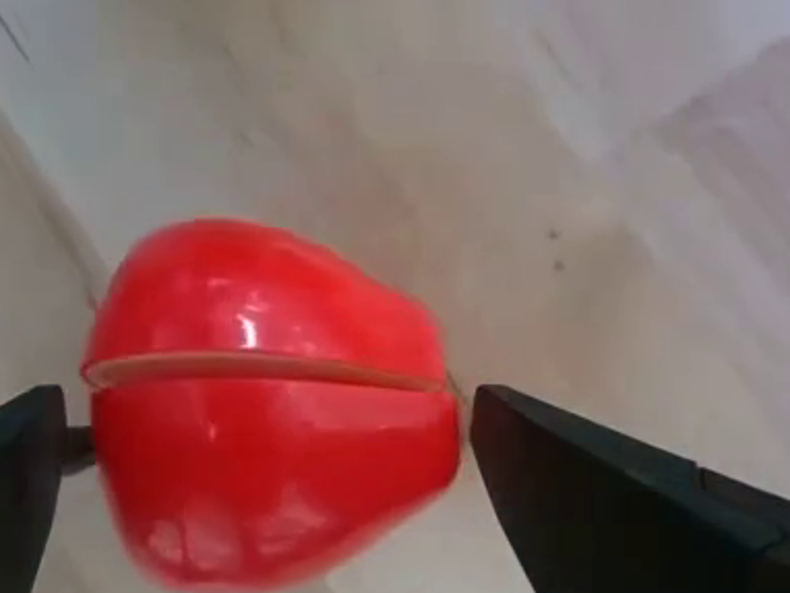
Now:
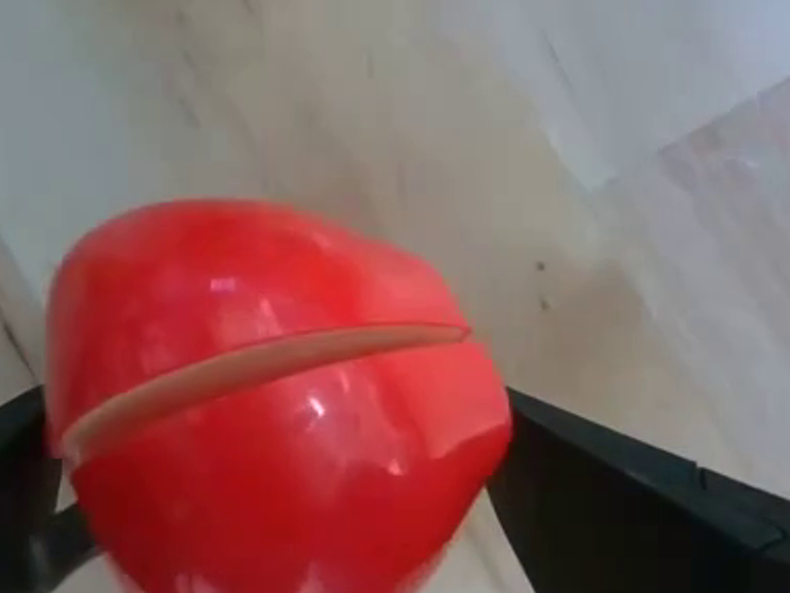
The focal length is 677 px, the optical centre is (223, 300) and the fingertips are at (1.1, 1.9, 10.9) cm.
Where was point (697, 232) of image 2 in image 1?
[696, 192]
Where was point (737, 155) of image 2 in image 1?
[726, 120]
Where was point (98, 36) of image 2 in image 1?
[158, 72]
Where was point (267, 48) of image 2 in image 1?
[299, 66]
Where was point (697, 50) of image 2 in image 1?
[683, 30]
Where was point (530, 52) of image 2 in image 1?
[529, 47]
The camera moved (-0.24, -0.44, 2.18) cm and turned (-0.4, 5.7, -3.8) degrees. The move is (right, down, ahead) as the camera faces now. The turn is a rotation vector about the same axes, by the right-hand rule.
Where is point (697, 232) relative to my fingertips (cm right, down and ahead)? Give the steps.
In image 1: (696, 192)
Lens distortion: small
With the camera's turn undone = (696, 192) rotated by (0.4, -5.7, 3.8) degrees = (608, 221)
Shift in x = 608 - 697 = -89 px
Pixels from centre = 608 - 223 = 385 px
Depth = (focal length × move right - pixels from centre × move ahead) / shift = (677 × (-0.24) - 385 × 2.18) / (-89) = (-162.48 - 839.3) / (-89) = -1001.78 / (-89) = 11.3 cm
Right of the camera ≈ 8.1 cm
Down from the camera ≈ -1.1 cm
From the fingertips = (right, down, depth) - fingertips = (8.1, -1.1, 11.3) - (1.1, 1.9, 10.9) = (7.0, -3.0, 0.4) cm
Would the fingertips close on that exact spot? no
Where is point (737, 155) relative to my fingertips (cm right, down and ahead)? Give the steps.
In image 1: (726, 120)
Lens distortion: small
With the camera's turn undone = (726, 120) rotated by (0.4, -5.7, 3.8) degrees = (639, 156)
Shift in x = 639 - 737 = -98 px
Pixels from centre = 639 - 223 = 416 px
Depth = (focal length × move right - pixels from centre × move ahead) / shift = (677 × (-0.24) - 416 × 2.18) / (-98) = (-162.48 - 906.88) / (-98) = -1069.36 / (-98) = 10.9 cm
Right of the camera = (x - centre x) × depth / focal length = (737 - 223) × 10.9 / 677 = 8.3 cm
Down from the camera = (y - centre y) × depth / focal length = (155 - 300) × 10.9 / 677 = -2.3 cm
From the fingertips = (right, down, depth) - fingertips = (8.3, -2.3, 10.9) - (1.1, 1.9, 10.9) = (7.2, -4.2, 0.0) cm
Would the fingertips close on that exact spot? no
